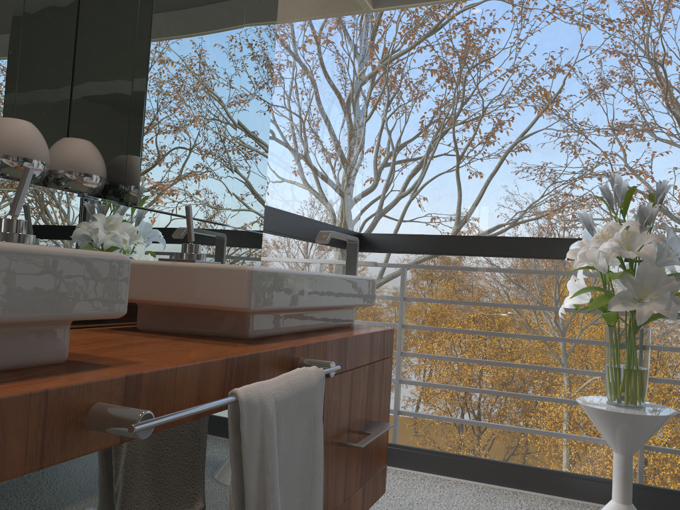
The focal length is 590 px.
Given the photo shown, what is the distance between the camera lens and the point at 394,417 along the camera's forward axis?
7131mm

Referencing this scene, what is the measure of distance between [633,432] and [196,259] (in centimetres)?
153

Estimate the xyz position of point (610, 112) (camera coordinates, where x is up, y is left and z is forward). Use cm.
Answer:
(99, -196, 427)

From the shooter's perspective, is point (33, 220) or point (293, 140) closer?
point (33, 220)

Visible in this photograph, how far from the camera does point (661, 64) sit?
539 inches

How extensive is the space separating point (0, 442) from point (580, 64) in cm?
485

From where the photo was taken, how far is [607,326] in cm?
200

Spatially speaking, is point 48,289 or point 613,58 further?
point 613,58

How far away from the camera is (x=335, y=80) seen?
15.6 ft

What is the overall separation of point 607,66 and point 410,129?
166 centimetres

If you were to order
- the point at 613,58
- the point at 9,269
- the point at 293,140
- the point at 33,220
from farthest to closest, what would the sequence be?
the point at 293,140, the point at 613,58, the point at 33,220, the point at 9,269

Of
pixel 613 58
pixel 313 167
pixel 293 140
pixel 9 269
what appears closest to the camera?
pixel 9 269

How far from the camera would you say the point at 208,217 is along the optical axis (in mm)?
1627

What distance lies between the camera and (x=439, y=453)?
2.65 m

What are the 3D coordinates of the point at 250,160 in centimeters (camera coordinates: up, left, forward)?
(28, 28, 185)

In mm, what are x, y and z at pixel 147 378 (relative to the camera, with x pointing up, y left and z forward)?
(-164, 245, 749)

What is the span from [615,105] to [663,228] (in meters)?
11.1

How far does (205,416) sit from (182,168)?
2.49ft

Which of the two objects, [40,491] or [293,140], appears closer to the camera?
[40,491]

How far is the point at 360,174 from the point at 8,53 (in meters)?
3.94

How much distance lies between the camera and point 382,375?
1.67m

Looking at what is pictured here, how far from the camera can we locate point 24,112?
135cm

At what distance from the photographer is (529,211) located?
13.8 m
